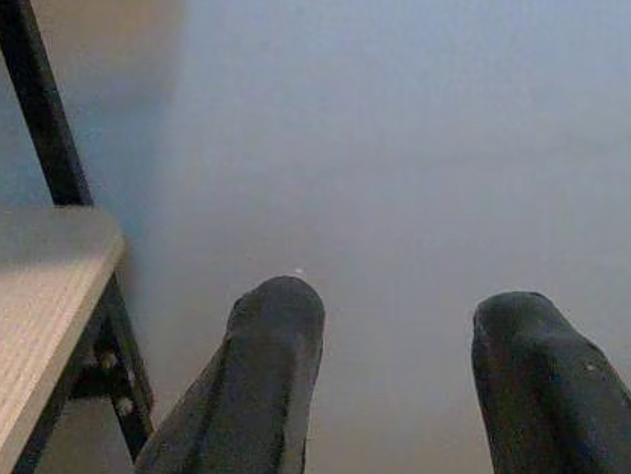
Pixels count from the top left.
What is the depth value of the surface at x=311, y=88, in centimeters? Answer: 43.6 centimeters
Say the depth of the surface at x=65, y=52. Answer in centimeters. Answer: 41.1 centimeters
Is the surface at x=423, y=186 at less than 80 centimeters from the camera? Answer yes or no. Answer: yes
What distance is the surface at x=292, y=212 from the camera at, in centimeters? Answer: 48.4 centimeters
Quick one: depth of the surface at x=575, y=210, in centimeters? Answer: 49.3 centimeters
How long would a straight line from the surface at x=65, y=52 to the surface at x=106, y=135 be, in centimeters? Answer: 6.0 centimeters
